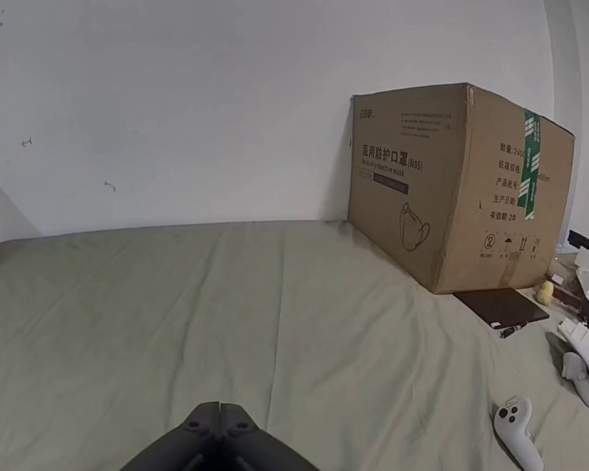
Operator: Camera-to-surface at column 317, row 372 range?
Robot: 43.9 centimetres
Operator: Of the surface at column 97, row 345 and the surface at column 428, row 309, which has the smaller depth?
Robot: the surface at column 97, row 345
Operator: Straight-line distance, the surface at column 428, row 309 to the surface at column 127, row 161?
Robot: 105.8 centimetres
